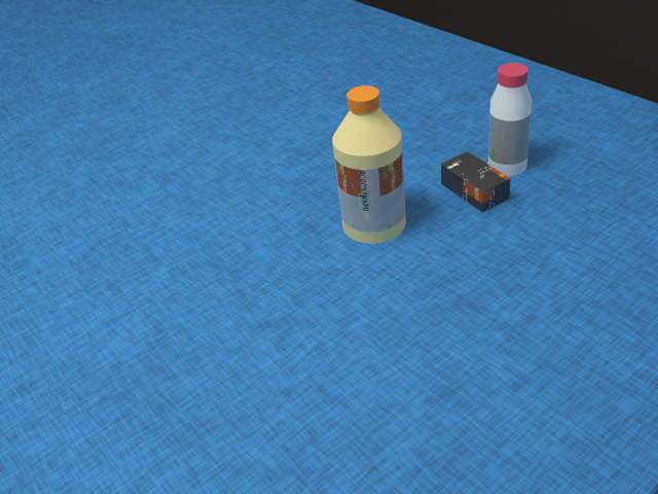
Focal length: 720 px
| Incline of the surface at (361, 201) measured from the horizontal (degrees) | 90 |
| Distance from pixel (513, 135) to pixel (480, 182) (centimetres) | 7 |
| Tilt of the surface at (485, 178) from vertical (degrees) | 90 |
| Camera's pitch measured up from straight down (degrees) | 50 |
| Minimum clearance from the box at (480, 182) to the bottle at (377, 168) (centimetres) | 6 |
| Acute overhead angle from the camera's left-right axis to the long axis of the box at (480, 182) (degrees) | 58 |
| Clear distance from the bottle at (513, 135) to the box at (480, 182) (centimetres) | 2 |
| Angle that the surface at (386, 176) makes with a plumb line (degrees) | 0 |
